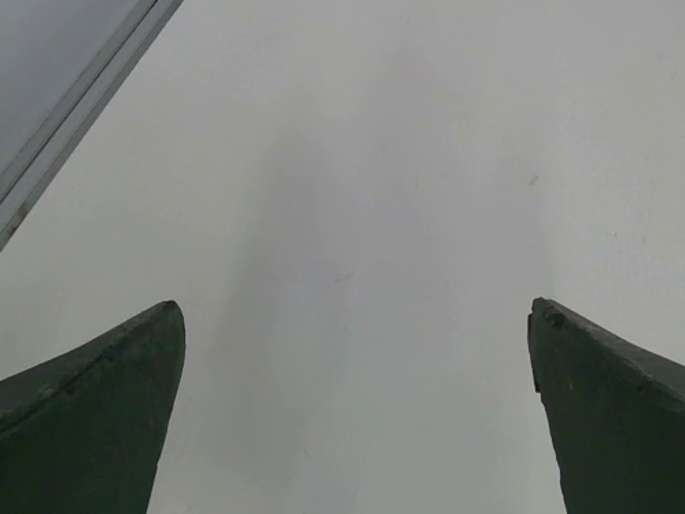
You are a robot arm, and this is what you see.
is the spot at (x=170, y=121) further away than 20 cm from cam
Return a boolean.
True
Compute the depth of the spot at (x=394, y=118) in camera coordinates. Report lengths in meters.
0.339 m or so.
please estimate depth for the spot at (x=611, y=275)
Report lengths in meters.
0.279 m or so.
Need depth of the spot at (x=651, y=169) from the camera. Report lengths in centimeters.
The camera is 31.5 cm from the spot at (x=651, y=169).
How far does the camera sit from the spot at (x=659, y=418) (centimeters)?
It's roughly 8.6 cm from the lens.
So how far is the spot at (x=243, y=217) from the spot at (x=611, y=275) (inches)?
About 7.2 in, straight-line.
